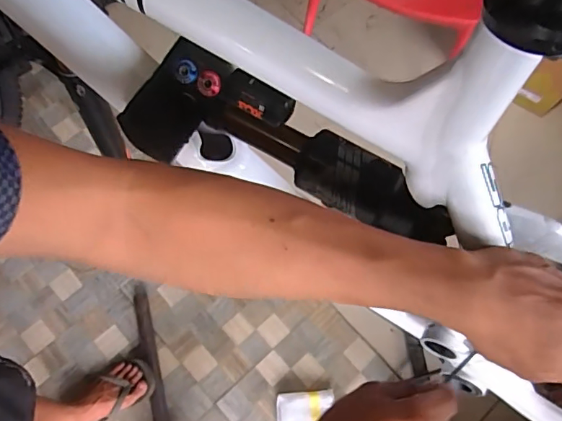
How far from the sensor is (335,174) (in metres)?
0.393

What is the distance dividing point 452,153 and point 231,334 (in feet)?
3.509

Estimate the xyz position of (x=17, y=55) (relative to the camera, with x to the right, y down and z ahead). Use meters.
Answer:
(-0.358, -0.210, 0.662)

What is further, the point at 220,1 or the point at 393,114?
the point at 220,1

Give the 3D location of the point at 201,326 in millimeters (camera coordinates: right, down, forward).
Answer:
(-208, 306, 1278)

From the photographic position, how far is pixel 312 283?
31.5cm

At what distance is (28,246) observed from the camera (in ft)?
0.897

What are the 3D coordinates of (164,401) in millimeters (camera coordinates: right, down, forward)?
(-284, 467, 1192)

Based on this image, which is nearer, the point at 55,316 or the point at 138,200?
the point at 138,200

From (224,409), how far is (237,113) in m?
1.017

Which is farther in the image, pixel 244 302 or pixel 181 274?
pixel 244 302

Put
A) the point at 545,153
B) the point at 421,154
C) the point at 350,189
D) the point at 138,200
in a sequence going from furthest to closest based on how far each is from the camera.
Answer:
the point at 545,153 > the point at 350,189 > the point at 421,154 > the point at 138,200

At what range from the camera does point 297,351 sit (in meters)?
1.295

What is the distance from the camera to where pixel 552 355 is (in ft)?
1.038

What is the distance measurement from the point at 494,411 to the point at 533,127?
90.7 centimetres

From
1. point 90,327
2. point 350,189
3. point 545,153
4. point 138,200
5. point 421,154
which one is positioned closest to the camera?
point 138,200

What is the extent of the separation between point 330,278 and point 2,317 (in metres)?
1.242

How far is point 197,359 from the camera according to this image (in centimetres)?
125.5

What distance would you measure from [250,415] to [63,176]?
3.657ft

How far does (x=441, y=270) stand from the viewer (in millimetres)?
315

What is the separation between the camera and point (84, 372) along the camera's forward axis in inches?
48.41

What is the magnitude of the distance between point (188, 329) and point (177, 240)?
1.036m

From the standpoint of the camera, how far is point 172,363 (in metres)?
1.240
